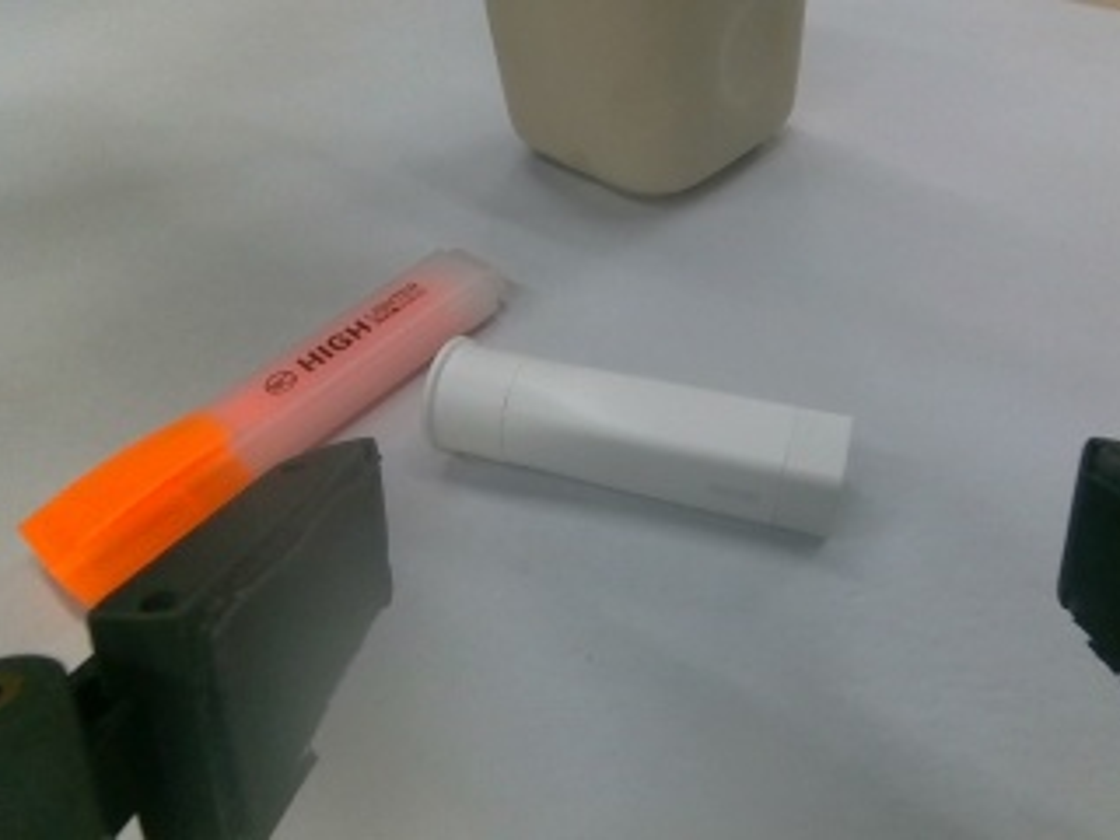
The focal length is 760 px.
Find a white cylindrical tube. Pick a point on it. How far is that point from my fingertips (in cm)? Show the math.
Where the fingertips would meet: at (713, 463), depth ≈ 11.2 cm
White cylindrical tube: at (642, 432), depth ≈ 15.2 cm
Ahead = object depth − fingertip depth = 15.2 − 11.2 = 4.0 cm
Right of the fingertips ≈ -1.1 cm
Down from the fingertips ≈ -0.4 cm
Total distance = √(ahead² + right² + down²) = √(4.0² + (-1.1)² + (-0.4)²) = 4.2 cm
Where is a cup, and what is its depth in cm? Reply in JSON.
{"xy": [649, 82], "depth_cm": 21.0}
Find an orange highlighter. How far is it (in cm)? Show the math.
Location: (288, 404)
Edge pixels: (48, 569), (474, 263)
Size in the image = √((474 − 48)² + (569 − 263)²) = 525 px
Actual size ≈ 11.5 cm
Depth = focal length × actual size / size in the image = 760 × 11.5 / 525 = 16.6 cm
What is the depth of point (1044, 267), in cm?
21.4
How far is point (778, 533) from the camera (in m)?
0.158
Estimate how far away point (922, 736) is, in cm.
12.9
